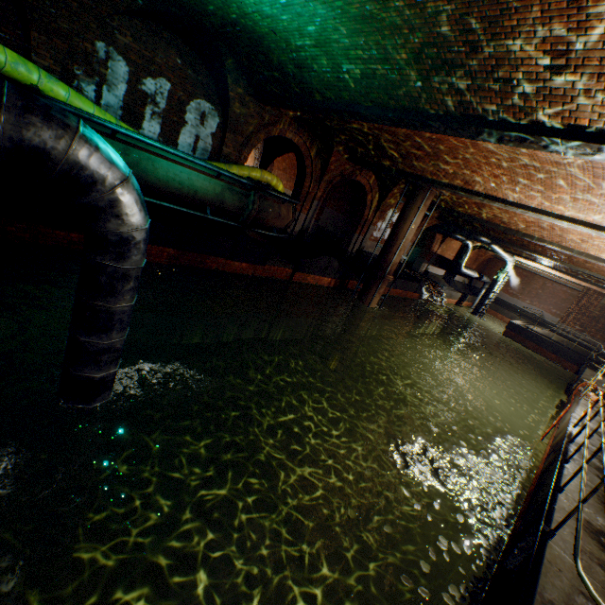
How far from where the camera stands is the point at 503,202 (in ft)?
29.3

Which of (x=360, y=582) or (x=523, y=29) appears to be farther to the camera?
(x=360, y=582)

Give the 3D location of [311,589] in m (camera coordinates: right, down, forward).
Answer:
(0.19, 6.15, 6.48)

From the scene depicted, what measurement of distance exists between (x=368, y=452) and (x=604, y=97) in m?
11.3

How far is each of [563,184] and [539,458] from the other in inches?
261

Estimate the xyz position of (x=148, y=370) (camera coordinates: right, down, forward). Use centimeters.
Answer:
(-506, 223, 996)

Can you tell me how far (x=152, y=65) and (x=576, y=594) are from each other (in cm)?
1295

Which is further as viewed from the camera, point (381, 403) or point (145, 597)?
point (381, 403)

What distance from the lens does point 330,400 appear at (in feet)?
44.0

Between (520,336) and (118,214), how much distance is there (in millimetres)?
27182

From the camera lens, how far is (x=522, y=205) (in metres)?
8.59

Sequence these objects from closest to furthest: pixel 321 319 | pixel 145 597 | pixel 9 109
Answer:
pixel 9 109, pixel 145 597, pixel 321 319

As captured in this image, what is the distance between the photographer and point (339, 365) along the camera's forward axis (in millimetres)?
15664

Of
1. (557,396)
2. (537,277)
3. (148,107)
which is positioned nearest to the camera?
(148,107)

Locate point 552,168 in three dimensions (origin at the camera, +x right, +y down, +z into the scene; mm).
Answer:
(5289, -2829, 6398)

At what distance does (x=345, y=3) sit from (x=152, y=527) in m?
10.2

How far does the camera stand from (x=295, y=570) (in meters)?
6.73

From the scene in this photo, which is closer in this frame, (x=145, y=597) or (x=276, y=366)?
(x=145, y=597)

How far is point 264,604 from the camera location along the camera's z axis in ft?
19.6

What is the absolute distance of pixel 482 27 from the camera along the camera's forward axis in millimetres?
3520

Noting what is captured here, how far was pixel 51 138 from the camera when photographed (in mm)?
2496

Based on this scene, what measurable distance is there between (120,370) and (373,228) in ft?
48.7

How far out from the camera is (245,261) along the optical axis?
11.0 m
